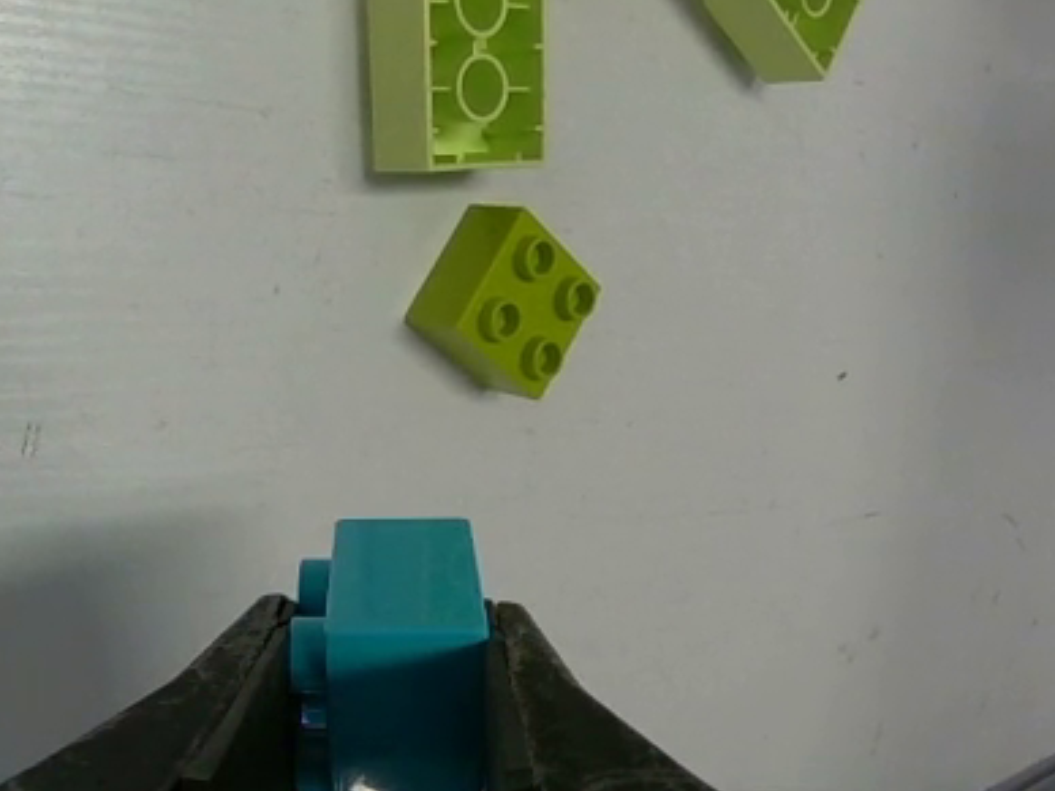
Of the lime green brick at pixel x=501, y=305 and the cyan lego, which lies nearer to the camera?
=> cyan lego
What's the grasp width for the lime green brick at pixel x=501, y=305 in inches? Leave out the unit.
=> 1.4
